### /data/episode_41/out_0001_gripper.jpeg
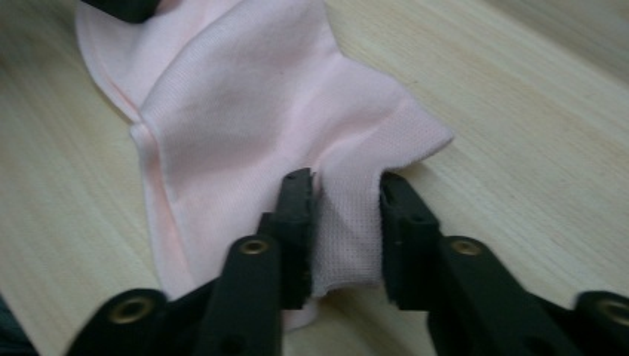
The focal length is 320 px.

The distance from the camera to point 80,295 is eleven centimetres.
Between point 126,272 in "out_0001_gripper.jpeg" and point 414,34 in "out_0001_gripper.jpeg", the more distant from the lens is point 414,34 in "out_0001_gripper.jpeg".
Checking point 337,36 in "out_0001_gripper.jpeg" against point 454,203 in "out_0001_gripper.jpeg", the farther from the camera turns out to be point 337,36 in "out_0001_gripper.jpeg".
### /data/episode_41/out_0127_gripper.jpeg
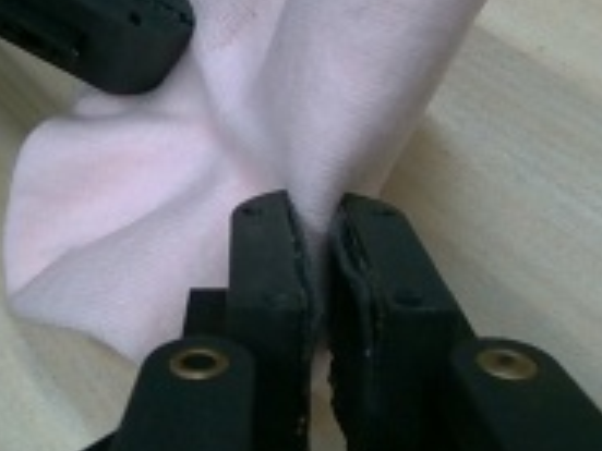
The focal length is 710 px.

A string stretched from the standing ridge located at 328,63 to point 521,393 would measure five centimetres.
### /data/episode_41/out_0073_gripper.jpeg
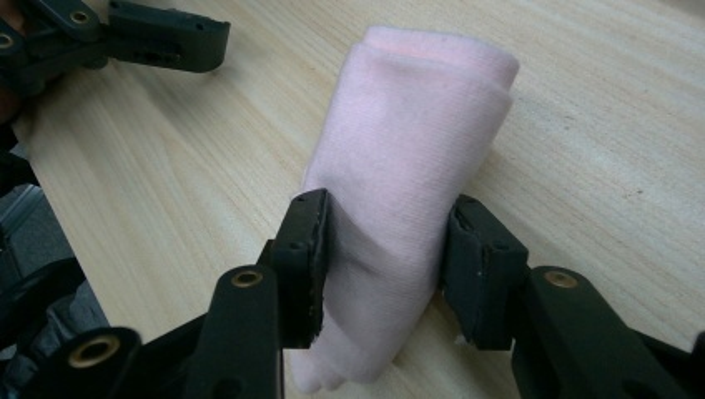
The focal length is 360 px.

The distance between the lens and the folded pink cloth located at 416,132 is eight centimetres.
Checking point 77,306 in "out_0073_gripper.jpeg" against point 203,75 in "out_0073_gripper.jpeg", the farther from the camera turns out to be point 77,306 in "out_0073_gripper.jpeg".
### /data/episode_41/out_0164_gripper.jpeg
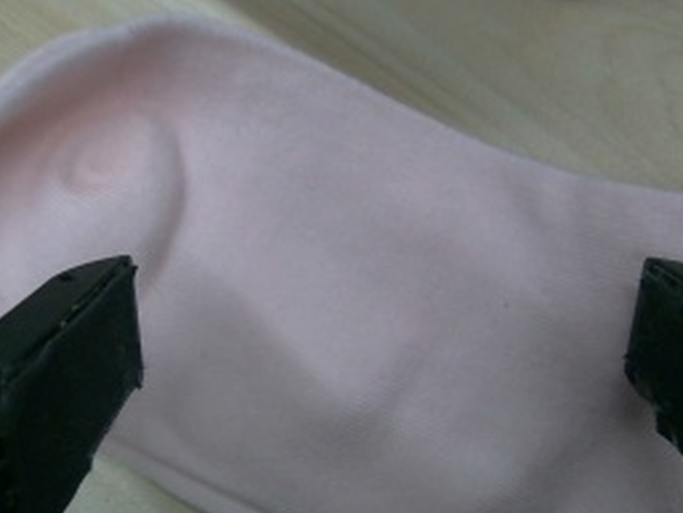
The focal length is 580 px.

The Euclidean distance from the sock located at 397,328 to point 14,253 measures eight centimetres.
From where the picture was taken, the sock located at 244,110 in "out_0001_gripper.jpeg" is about ten centimetres away.
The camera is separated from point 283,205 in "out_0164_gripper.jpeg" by twelve centimetres.
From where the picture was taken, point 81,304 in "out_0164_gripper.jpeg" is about seven centimetres away.
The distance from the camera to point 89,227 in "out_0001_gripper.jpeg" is twelve centimetres.
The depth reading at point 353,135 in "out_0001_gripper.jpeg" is ten centimetres.
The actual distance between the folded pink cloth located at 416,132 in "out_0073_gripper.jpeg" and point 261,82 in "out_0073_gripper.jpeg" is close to nine centimetres.
